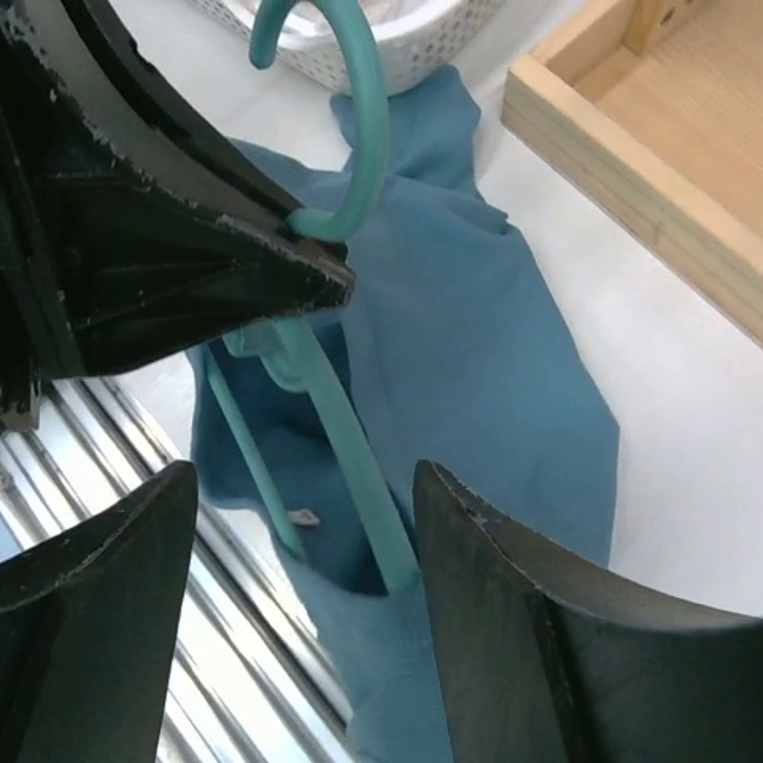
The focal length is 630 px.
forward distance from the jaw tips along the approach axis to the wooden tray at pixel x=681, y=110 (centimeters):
30.8
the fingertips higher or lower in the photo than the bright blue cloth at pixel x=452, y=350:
lower
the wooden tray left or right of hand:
right
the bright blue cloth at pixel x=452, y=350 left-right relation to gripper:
right
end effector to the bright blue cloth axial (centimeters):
16.4
